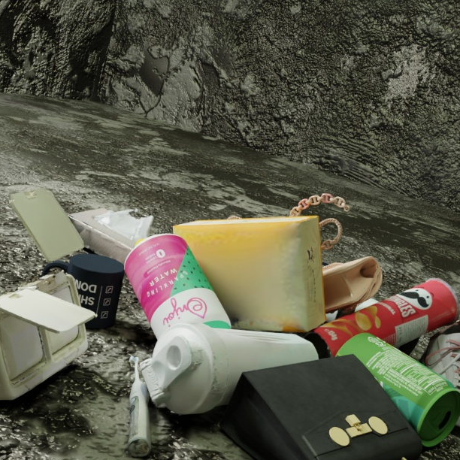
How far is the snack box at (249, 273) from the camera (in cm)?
92.2
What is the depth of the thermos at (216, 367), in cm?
76.7
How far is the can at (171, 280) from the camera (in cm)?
85.7
